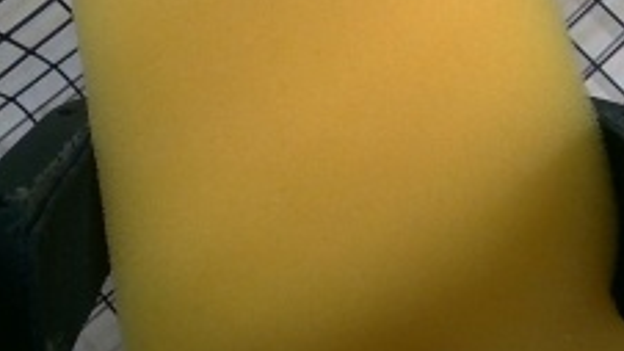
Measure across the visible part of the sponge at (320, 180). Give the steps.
True size: about 6.7 cm
Edge pixels: (106, 213), (597, 138)
Size in the image = sqrt((597 - 106)^2 + (213 - 138)^2) = 497 px
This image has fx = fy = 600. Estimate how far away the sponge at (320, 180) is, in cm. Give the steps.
Distance = focal length * true size / size in the image = 600 * 6.7 / 497 = 8.1 cm
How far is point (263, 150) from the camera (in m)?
0.08
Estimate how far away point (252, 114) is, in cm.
7.8
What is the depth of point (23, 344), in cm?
6.5
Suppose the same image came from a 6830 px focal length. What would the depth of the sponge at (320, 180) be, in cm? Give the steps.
Distance = focal length * true size / size in the image = 6830 * 6.7 / 497 = 92.1 cm
